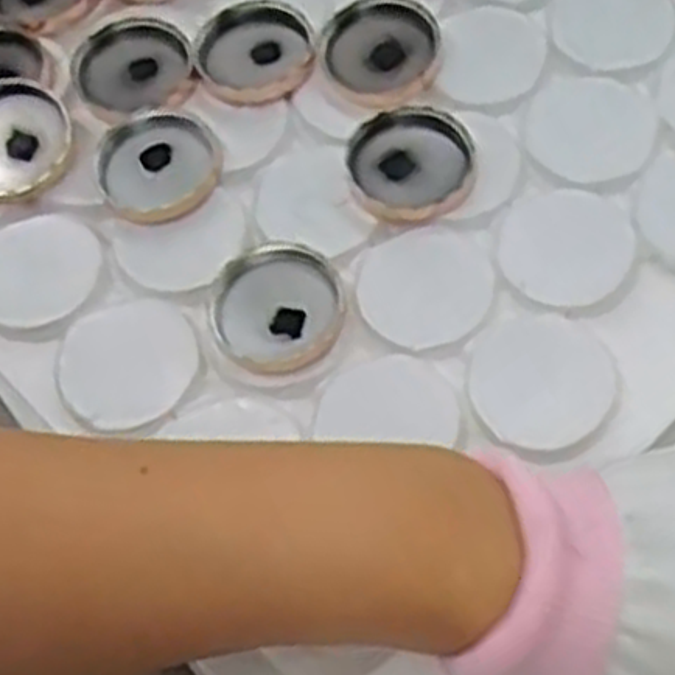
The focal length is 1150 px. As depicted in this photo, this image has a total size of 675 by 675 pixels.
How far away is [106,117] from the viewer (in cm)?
46.5

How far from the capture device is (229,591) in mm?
301

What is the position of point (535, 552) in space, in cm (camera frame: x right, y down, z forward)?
(5.0, 5.4, 28.9)

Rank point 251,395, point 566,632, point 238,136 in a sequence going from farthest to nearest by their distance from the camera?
point 238,136
point 251,395
point 566,632

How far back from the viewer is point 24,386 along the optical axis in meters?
0.42

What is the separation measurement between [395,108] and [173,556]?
8.65 inches

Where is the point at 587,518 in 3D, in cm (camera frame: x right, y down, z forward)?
(6.6, 4.8, 30.2)

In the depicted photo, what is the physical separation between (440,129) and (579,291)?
8.7 centimetres

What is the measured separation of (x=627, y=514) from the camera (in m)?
0.30

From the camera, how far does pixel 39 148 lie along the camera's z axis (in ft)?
1.51

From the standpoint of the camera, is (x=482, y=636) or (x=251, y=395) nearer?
(x=482, y=636)

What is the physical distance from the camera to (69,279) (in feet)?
1.44

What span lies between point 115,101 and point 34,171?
45 mm

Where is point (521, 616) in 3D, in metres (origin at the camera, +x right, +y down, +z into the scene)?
(0.046, 0.069, 0.286)

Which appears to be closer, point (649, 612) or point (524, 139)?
point (649, 612)

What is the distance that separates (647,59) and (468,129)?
81 millimetres

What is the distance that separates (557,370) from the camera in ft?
1.30

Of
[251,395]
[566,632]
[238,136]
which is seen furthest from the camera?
[238,136]

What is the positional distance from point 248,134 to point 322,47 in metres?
0.05

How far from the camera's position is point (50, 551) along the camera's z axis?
0.983ft

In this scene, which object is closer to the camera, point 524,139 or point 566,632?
point 566,632

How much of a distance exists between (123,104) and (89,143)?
0.074 feet

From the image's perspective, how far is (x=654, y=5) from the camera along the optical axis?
46.2cm
